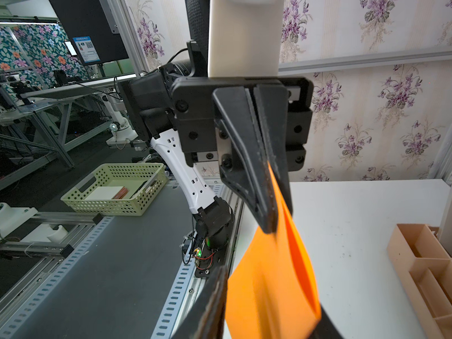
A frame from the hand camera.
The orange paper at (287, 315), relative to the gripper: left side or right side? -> right
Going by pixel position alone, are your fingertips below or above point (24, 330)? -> above
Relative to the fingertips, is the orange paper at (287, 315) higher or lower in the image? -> lower
